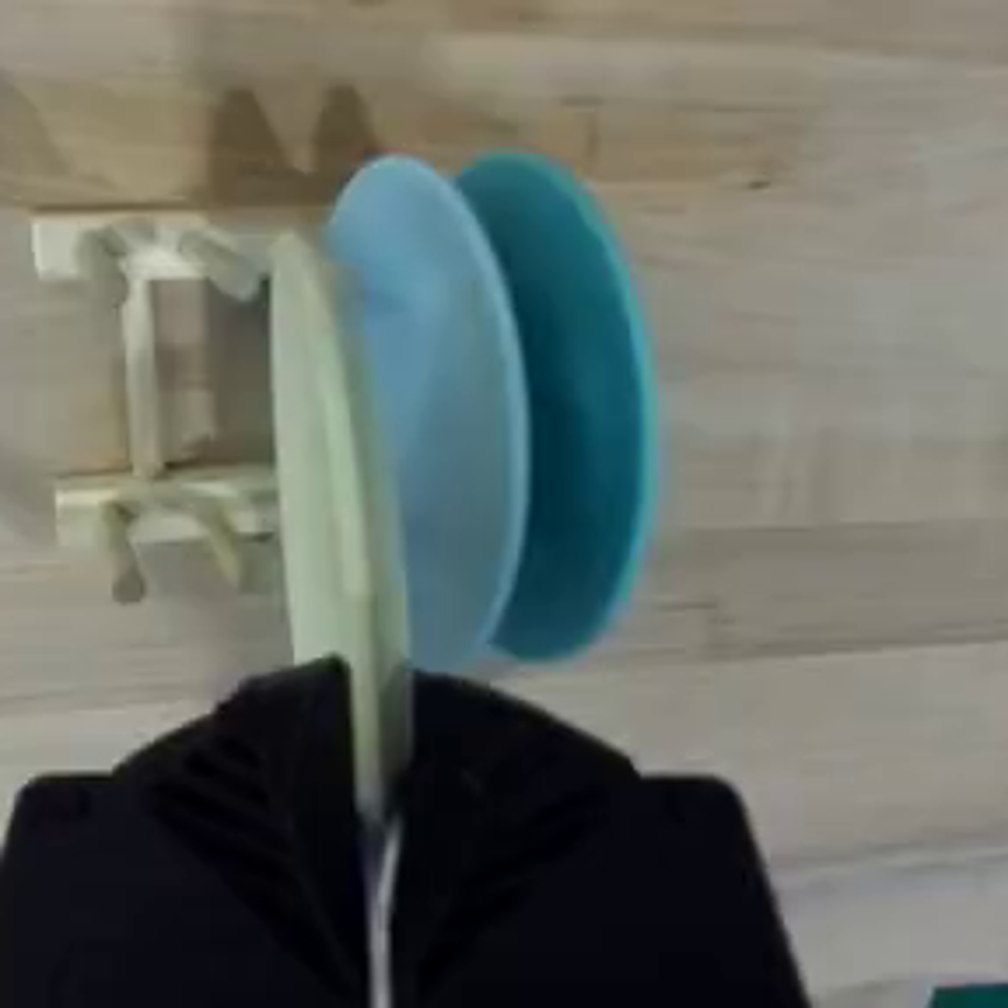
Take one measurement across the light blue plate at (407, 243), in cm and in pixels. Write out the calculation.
Real size ≈ 10.0 cm
Edges: (395, 159), (493, 632)
Size in the image = √((493 − 395)² + (632 − 159)²) = 483 px
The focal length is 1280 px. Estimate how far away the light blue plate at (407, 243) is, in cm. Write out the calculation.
Depth = focal length × real size ÷ size in the image = 1280 × 10.0 ÷ 483 = 26.5 cm
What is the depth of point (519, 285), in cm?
26.6
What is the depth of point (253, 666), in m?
0.368
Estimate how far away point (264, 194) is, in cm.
32.2
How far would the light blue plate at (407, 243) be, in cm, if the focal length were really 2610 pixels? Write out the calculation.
Depth = focal length × real size ÷ size in the image = 2610 × 10.0 ÷ 483 = 54.0 cm
